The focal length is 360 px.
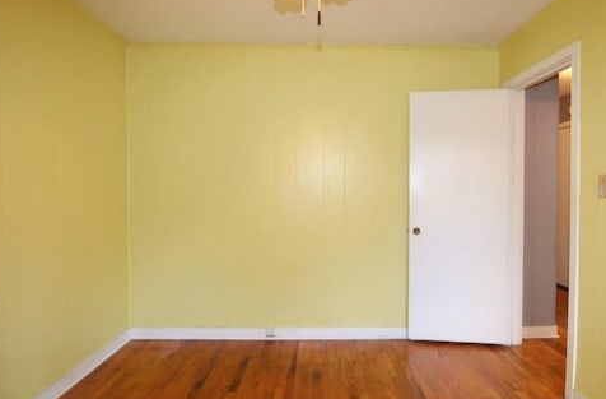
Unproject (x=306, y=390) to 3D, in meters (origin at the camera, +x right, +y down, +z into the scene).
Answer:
(0.03, 1.17, 2.25)

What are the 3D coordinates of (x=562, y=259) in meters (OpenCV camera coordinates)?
(3.32, 0.77, 4.42)

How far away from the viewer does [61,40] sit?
7.36 feet

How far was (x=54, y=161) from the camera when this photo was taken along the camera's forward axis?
2204 mm

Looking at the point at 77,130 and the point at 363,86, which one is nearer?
the point at 77,130

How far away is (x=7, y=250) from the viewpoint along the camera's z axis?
6.23 feet

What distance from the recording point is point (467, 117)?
2.70m

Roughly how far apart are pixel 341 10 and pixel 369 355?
2427mm

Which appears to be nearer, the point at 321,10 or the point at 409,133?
the point at 321,10

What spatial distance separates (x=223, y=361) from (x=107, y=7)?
250 centimetres

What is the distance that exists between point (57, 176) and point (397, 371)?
247cm

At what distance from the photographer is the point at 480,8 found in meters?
2.19

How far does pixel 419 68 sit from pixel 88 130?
8.20ft

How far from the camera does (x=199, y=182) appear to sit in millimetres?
2998

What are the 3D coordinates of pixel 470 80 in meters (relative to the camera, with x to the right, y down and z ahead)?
(1.39, -0.98, 2.87)

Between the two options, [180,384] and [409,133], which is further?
[409,133]

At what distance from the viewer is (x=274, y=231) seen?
299 cm

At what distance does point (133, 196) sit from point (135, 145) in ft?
1.35

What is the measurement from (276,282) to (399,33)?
84.7 inches

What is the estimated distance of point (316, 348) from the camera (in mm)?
2840

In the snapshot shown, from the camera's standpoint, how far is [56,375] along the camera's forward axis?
89.8 inches
